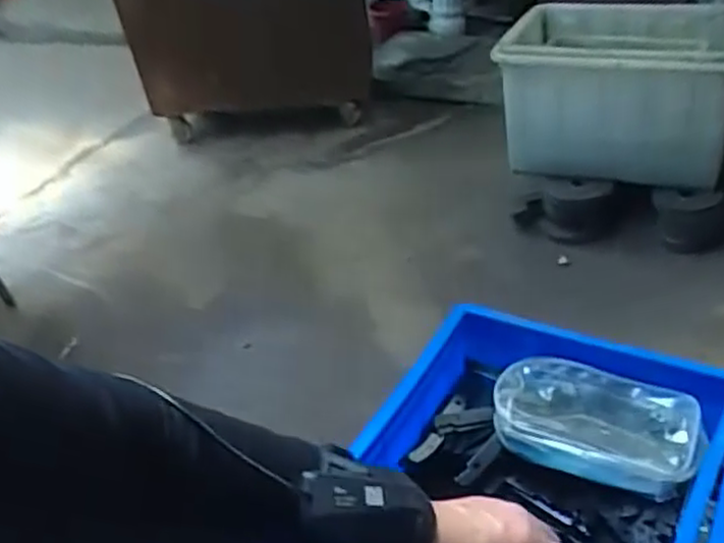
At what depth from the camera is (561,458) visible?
0.654m

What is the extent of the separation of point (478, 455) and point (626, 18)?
72.67 inches

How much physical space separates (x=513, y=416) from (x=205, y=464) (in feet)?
1.245

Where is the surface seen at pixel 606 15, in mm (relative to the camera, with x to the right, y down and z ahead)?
(725, -729, 2239)

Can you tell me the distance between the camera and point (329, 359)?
84.91 inches

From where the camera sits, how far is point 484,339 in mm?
767

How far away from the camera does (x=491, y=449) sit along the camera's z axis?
716mm

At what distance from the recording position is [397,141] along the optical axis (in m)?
2.887

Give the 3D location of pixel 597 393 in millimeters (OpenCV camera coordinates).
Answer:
(240, 125, 715)

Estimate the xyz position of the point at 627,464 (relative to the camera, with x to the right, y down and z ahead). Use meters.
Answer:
(0.246, 0.178, 0.637)

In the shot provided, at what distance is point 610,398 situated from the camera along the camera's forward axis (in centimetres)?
70.9

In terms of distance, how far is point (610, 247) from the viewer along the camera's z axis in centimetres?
215.1

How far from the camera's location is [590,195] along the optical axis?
214.2 centimetres

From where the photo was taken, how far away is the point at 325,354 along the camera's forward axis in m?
2.160

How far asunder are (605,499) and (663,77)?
1554 mm
